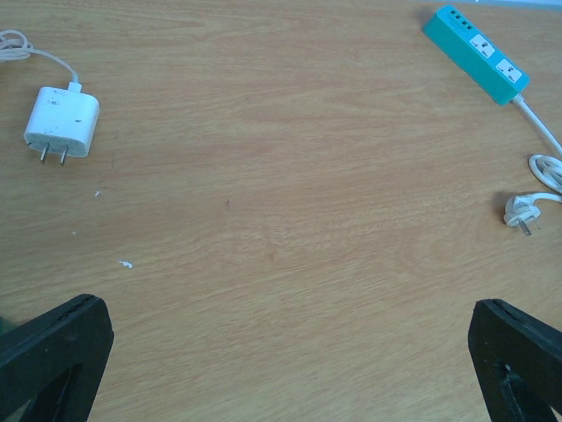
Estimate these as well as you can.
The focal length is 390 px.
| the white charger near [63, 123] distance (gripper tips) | 262 millimeters |
